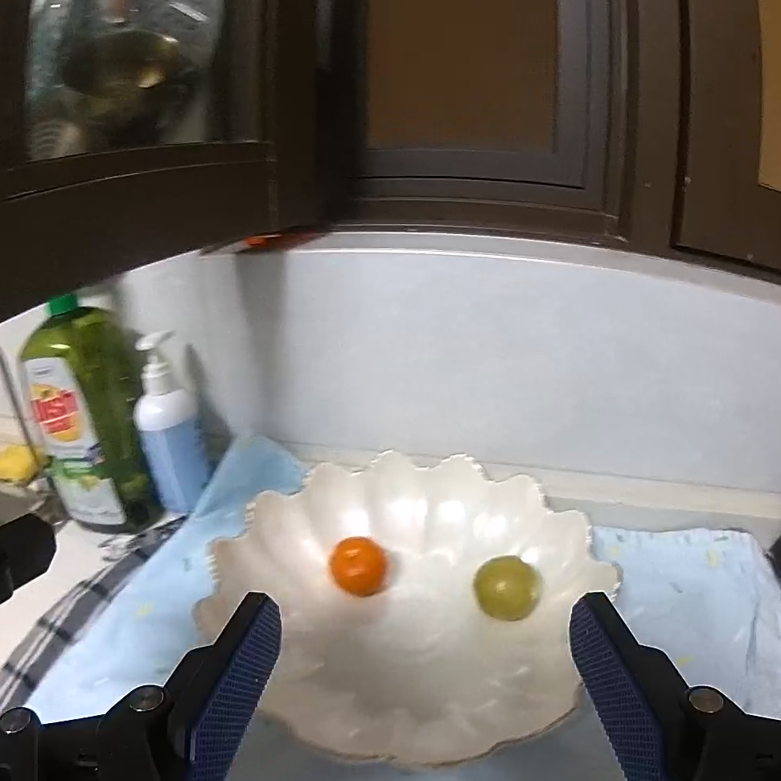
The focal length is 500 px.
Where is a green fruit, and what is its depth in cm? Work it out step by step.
Location: (505, 585)
Endpoints: (474, 588), (540, 588)
Apparent size = 540 - 474 = 66 px
Actual size ≈ 4.8 cm
Distance from the camera = focal length · actual size / apparent size = 500 · 4.8 / 66 = 36.4 cm
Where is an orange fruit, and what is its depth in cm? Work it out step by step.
Location: (358, 564)
Endpoints: (357, 536), (357, 595)
Apparent size = 595 - 536 = 59 px
Actual size ≈ 4.5 cm
Distance from the camera = focal length · actual size / apparent size = 500 · 4.5 / 59 = 38.1 cm
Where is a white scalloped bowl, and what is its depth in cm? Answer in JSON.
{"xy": [407, 676], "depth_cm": 31.7}
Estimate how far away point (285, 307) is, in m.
0.400
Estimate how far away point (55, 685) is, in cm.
27.4
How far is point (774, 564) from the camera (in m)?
0.397
